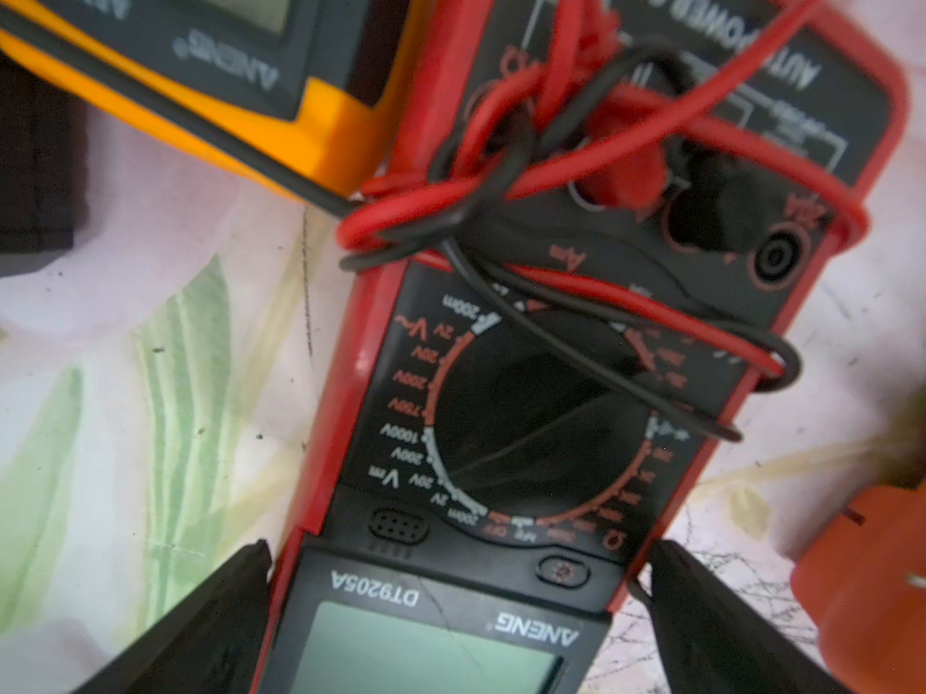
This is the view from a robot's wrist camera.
the yellow multimeter @ x=244, y=91 lateral offset from jaws	Left by 3.5 cm.
lateral gap from the gripper to the red multimeter @ x=537, y=420	Right by 1.5 cm.
forward distance from the jaw tips along the tool axis to the yellow multimeter @ x=244, y=91	1.2 cm.
distance from fingertips to the orange multimeter @ x=908, y=579	11.6 cm.
